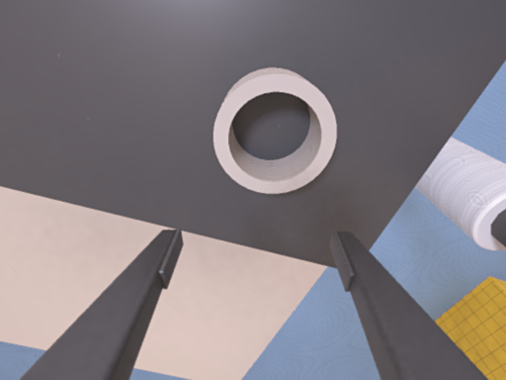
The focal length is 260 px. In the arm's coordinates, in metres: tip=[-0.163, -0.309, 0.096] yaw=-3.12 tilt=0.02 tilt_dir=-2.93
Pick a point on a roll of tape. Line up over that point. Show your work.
Roll of tape: pixel (290, 165)
Going straight down, the gripper lands at: (254, 127)
Gap right in the picture ≈ 0.033 m
Gap up in the picture ≈ -0.030 m
Picture right, in the arm's axes = (cos(yaw), sin(yaw)) = (cos(-3.12), sin(-3.12)) = (-1.000, -0.022)
Picture up, in the arm's axes = (-sin(yaw), cos(yaw)) = (0.022, -1.000)
Move = gap right · picture right + gap up · picture up = 0.033 · (-1.000, -0.022) + (-0.030) · (0.022, -1.000) = (-0.034, 0.029) m
Target = tip + move = (-0.163, -0.309) + (-0.034, 0.029) = (-0.197, -0.280) m
Length of the move = √((-0.034)² + 0.029²) = 0.045 m
Lined up to begin with (within 0.02 m)? 0.045 ≥ 0.02, so no
